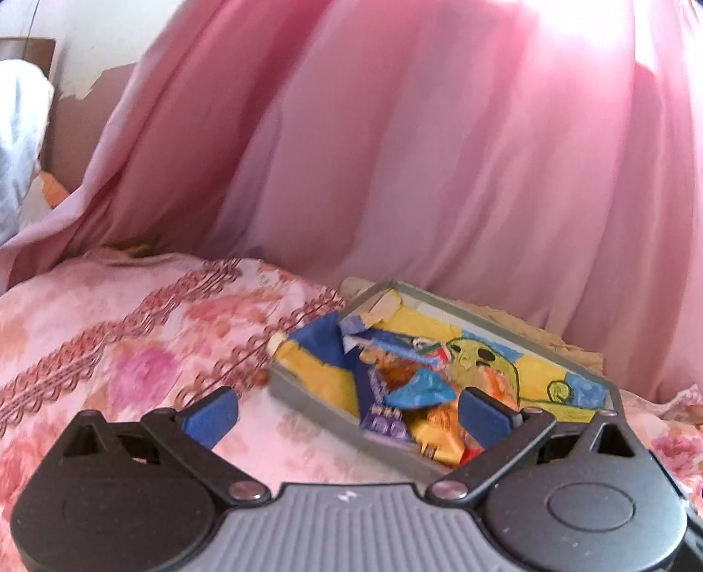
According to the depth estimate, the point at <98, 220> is 422 millimetres from the camera.
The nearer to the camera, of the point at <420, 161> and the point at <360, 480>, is the point at <360, 480>.
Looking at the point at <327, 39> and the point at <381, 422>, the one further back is the point at <327, 39>.
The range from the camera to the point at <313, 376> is 299 millimetres.
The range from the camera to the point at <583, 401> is 345 millimetres.
